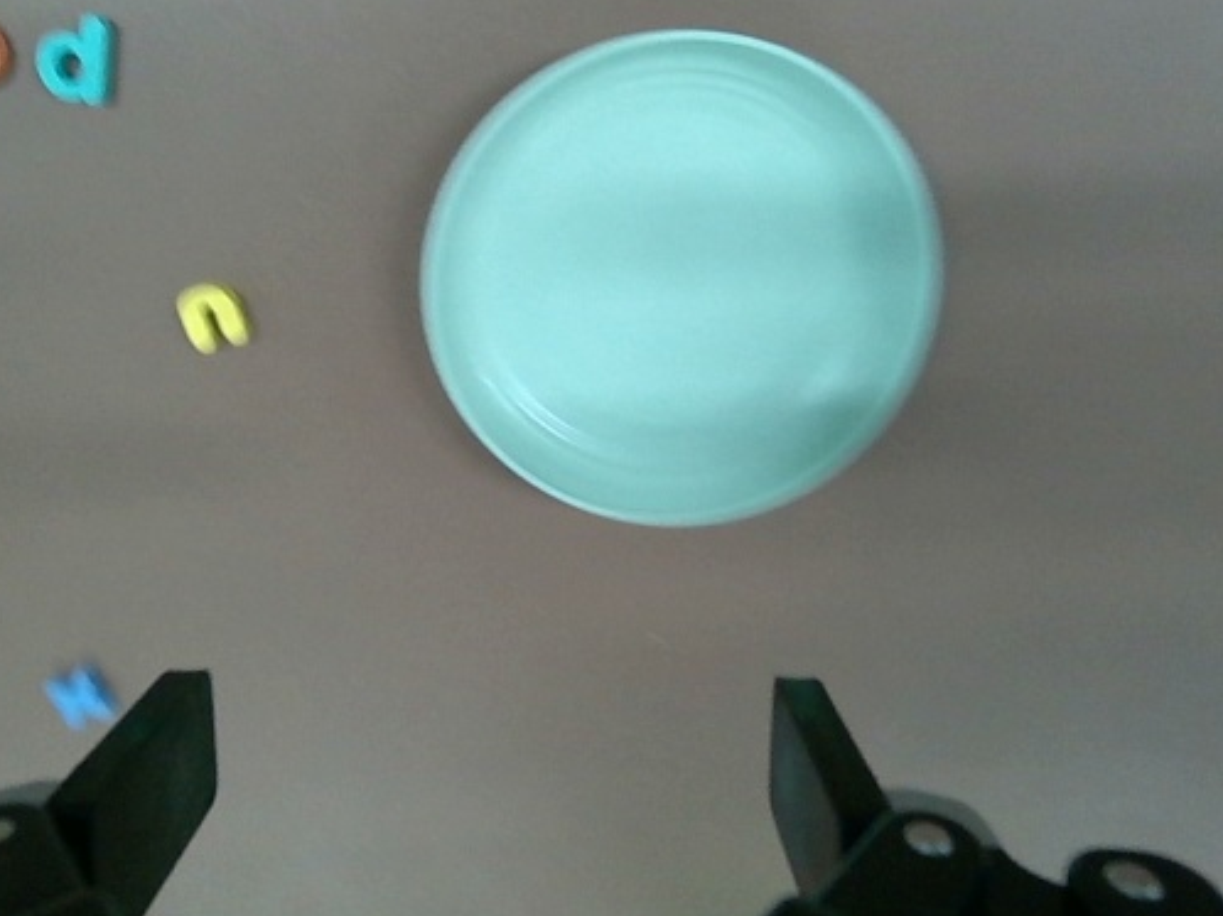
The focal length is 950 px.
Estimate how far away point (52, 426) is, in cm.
41.3
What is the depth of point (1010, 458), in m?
0.422
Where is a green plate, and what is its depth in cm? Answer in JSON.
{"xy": [681, 256], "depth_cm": 38.6}
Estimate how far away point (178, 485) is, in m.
0.423
